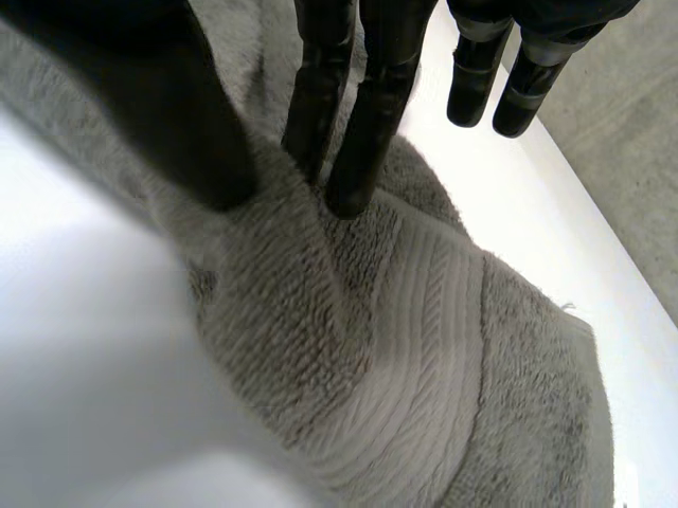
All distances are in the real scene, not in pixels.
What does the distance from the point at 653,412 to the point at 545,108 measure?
1.540 feet

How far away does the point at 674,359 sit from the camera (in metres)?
0.466

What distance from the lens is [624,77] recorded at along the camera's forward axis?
1.901 feet

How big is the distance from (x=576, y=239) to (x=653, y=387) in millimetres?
170

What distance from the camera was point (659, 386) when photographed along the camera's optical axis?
0.416 meters

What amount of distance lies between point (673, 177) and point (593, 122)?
0.435 ft

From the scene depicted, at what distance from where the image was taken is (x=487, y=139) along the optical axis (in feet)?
1.581

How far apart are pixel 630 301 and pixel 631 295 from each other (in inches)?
0.61

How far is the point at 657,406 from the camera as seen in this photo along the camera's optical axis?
39.6cm

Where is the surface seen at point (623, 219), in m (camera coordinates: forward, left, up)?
(0.572, -0.398, 0.043)

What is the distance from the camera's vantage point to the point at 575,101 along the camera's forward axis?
2.060ft

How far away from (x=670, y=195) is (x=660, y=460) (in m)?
0.343

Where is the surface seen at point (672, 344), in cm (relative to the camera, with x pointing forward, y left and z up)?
(48.4, -39.4, -11.0)

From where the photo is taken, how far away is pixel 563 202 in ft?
1.703

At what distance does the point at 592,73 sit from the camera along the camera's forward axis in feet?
2.006

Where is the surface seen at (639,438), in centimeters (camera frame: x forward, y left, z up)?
(35.9, -26.4, -16.4)

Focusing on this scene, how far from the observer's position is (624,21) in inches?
22.94
